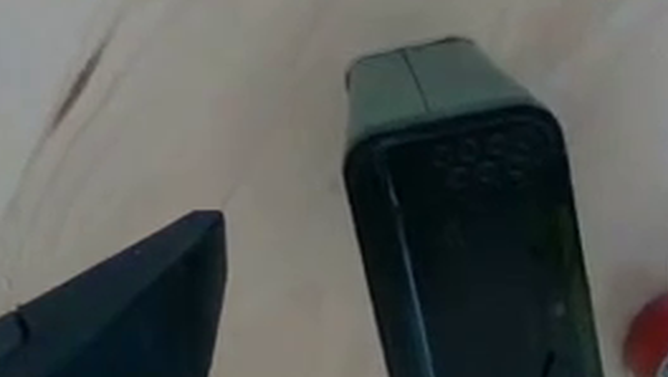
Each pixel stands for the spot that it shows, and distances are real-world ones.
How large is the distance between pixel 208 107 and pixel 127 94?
0.063 ft

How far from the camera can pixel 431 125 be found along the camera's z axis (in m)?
0.112

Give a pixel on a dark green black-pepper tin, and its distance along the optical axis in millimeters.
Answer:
(476,274), 116 millimeters

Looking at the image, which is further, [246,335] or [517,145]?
[246,335]

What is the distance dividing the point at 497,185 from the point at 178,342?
48 mm

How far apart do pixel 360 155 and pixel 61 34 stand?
10.6cm

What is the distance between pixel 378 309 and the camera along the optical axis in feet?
0.393

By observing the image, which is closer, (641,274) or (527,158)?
(527,158)

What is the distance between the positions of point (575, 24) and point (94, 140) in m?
0.117

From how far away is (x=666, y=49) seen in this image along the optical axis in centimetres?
18.7

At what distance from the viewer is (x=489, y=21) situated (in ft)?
0.611

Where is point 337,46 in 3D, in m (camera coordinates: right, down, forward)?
(0.001, -0.033, 0.189)

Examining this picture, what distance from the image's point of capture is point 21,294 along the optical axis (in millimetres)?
209

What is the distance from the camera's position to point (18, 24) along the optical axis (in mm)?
189

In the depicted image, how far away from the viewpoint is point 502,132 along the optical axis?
11.1cm

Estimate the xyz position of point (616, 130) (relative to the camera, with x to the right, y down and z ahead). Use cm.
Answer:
(6.8, -1.4, 19.3)

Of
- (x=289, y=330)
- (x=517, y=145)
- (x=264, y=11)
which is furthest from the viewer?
(x=289, y=330)

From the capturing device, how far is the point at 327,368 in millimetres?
213
